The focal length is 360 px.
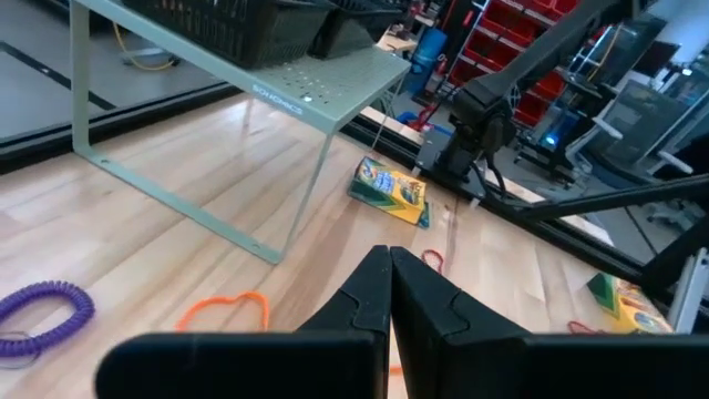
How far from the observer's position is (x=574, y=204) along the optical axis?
0.550 meters

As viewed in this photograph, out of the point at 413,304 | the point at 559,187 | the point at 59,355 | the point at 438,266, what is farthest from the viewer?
the point at 559,187

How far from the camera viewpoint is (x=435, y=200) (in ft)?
1.798

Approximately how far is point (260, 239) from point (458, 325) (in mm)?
306

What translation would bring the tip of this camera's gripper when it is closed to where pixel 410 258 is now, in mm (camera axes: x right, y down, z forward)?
(4, -4, -15)

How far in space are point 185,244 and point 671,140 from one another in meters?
4.130

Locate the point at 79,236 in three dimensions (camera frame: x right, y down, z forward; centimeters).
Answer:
(-21.6, 2.6, 27.5)

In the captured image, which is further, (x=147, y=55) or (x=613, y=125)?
(x=613, y=125)

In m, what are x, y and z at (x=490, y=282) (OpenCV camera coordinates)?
(0.162, 0.097, 0.437)

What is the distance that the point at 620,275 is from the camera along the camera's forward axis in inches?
22.51

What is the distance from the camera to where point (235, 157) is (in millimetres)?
434

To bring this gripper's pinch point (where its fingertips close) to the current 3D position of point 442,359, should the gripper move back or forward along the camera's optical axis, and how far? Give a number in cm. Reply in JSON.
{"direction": "back", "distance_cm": 5.1}

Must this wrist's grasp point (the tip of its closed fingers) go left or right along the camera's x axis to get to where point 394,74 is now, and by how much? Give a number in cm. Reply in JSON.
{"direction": "right", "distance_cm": 3.4}

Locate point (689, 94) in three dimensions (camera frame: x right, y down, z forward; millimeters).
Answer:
(3040, -989, 3254)

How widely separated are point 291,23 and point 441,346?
25.7 centimetres

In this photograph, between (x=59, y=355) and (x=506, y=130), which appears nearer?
(x=59, y=355)

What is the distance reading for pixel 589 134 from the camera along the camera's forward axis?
2785 millimetres

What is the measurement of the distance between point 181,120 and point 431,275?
1.505ft

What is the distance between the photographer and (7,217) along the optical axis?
0.265 meters

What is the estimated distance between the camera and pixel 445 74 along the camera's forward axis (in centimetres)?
353.6

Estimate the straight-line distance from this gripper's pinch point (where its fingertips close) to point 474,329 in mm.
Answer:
51

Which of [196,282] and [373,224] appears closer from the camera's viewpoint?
[196,282]

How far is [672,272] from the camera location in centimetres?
54.3

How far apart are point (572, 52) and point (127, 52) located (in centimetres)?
261.6

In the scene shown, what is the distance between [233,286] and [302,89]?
16.8 centimetres

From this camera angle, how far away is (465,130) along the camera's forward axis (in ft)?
1.801

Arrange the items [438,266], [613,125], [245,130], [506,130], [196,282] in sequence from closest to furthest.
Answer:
[196,282] → [438,266] → [245,130] → [506,130] → [613,125]
